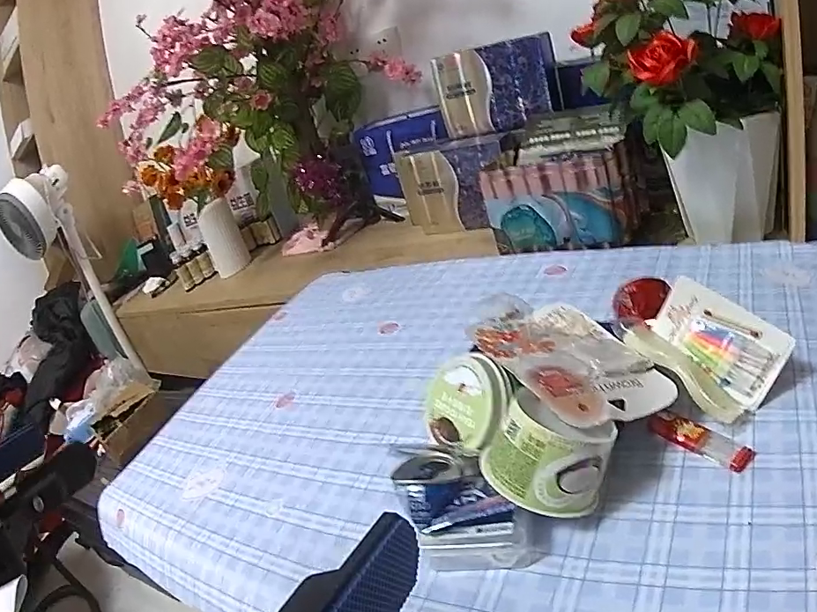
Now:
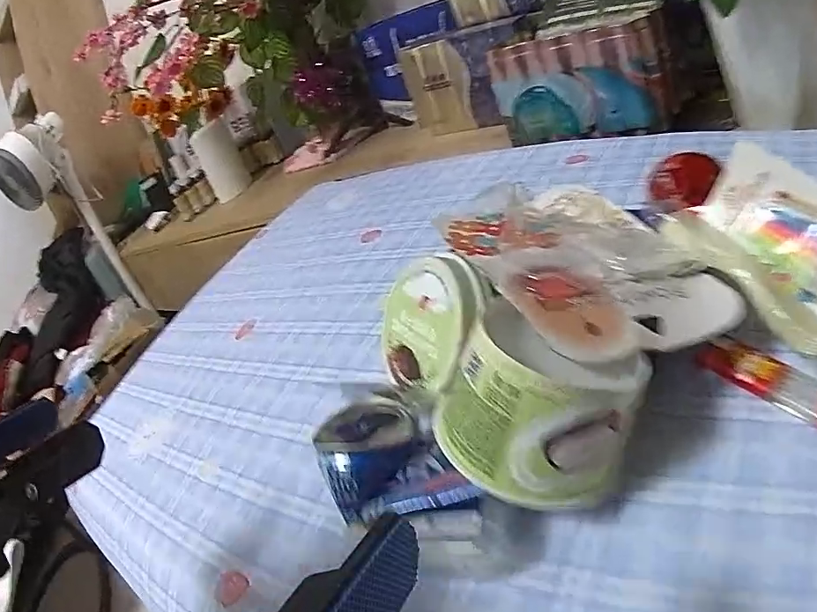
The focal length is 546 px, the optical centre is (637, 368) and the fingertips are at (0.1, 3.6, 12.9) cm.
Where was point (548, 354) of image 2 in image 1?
[557, 422]
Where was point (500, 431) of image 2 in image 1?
[530, 469]
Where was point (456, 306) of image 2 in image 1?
[488, 391]
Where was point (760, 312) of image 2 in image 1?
[691, 395]
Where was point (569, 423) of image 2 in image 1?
[572, 464]
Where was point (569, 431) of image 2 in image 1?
[572, 469]
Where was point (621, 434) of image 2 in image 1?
[601, 472]
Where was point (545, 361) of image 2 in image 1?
[557, 426]
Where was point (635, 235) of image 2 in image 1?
[607, 343]
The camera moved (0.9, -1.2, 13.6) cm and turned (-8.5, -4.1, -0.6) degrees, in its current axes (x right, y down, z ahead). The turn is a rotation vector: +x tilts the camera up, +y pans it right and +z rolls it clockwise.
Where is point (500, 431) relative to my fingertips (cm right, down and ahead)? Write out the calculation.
Same point in image 1: (530, 469)
Lens distortion: small
Without the rotation = (530, 469) rotated by (8.5, 4.1, 0.6) degrees = (571, 385)
Disparity in x = 571 - 500 = 71 px
Pixels from centre = 571 - 637 = -66 px
Depth = (focal length · move right - pixels from centre · move ahead) / disparity = (546 · 0.9 - (-66) · 13.6) / 71 = (491.4 - (-897.6)) / 71 = 1389 / 71 = 19.6 cm
Right of the camera ≈ -5.1 cm
Down from the camera ≈ 2.4 cm
Offset = (right, down, depth) - fingertips = (-5.1, 2.4, 19.6) - (0.1, 3.6, 12.9) = (-5.2, -1.2, 6.7) cm
Would closing now pinch that exact spot? no
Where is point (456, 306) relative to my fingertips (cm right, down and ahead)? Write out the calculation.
Same point in image 1: (488, 391)
Lens distortion: small
Without the rotation = (488, 391) rotated by (8.5, 4.1, 0.6) degrees = (529, 309)
Disparity in x = 529 - 456 = 73 px
Pixels from centre = 529 - 637 = -108 px
Depth = (focal length · move right - pixels from centre · move ahead) / disparity = (546 · 0.9 - (-108) · 13.6) / 73 = (491.4 - (-1468.8)) / 73 = 1960.2 / 73 = 26.9 cm
Right of the camera ≈ -9.3 cm
Down from the camera ≈ -3.1 cm
Offset = (right, down, depth) - fingertips = (-9.3, -3.1, 26.9) - (0.1, 3.6, 12.9) = (-9.4, -6.7, 14.0) cm
Would closing now pinch that exact spot? no
